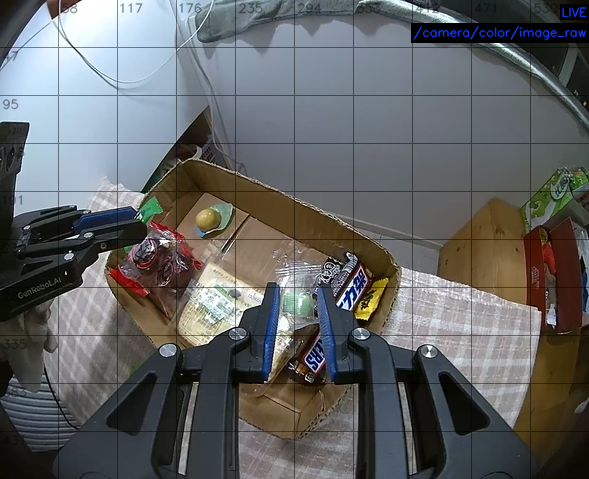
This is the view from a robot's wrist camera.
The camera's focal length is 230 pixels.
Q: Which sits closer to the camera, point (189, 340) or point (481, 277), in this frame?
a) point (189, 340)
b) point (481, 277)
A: a
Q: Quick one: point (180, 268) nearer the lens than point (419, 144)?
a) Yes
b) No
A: a
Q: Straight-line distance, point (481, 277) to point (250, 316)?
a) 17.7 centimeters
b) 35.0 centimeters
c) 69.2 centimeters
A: c
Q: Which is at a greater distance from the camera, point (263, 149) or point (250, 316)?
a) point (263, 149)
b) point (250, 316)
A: a
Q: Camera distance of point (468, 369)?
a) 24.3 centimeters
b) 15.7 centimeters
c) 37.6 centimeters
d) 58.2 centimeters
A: b
